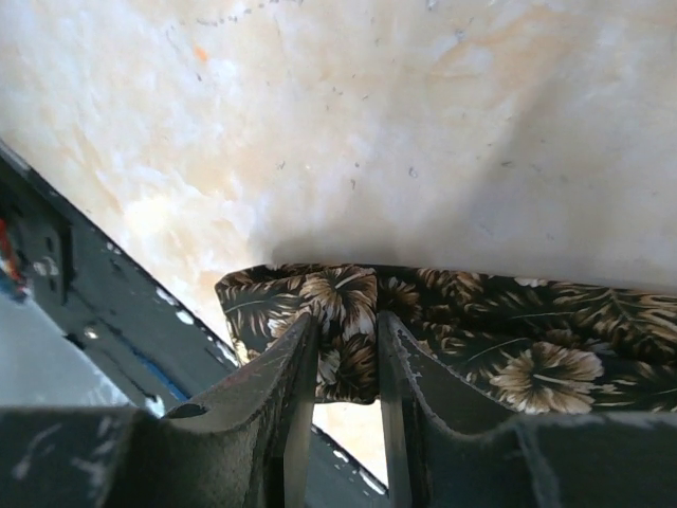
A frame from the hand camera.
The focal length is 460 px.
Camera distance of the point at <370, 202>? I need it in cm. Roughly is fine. Approximately 15 cm
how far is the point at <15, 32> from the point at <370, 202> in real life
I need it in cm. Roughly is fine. Approximately 22 cm
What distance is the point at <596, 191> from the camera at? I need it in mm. Approximately 110 mm
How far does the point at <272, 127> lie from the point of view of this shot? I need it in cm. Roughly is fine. Approximately 16 cm
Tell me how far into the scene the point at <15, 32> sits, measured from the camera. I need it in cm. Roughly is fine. Approximately 24 cm
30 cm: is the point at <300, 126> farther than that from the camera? No
